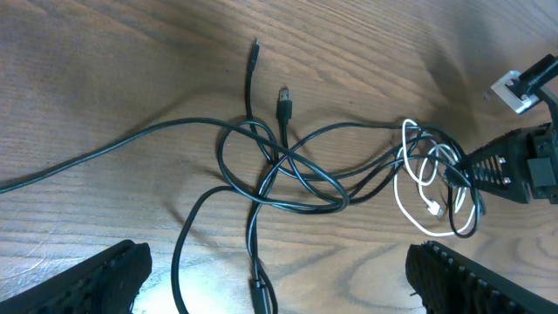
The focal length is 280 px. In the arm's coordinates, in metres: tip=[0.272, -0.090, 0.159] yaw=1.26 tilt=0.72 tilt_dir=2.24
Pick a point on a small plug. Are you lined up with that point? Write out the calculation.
Small plug: at (285, 95)
Spot straight below the gripper: (193, 218)
Error right in the image ~ 0.086 m
Error up in the image ~ 0.122 m
Image right, in the arm's axes = (cos(yaw), sin(yaw)) = (cos(1.26), sin(1.26)) = (0.306, 0.952)
Image up, in the arm's axes = (-sin(yaw), cos(yaw)) = (-0.952, 0.306)
Move = error right * image right + error up * image up = 0.086 * (0.306, 0.952) + 0.122 * (-0.952, 0.306) = (-0.090, 0.119) m
New position = tip + move = (0.272, -0.090) + (-0.090, 0.119) = (0.182, 0.029) m
Length of the move = sqrt((-0.090)**2 + 0.119**2) = 0.149 m
Lined up (within 0.02 m)? 0.149 >= 0.02, so no
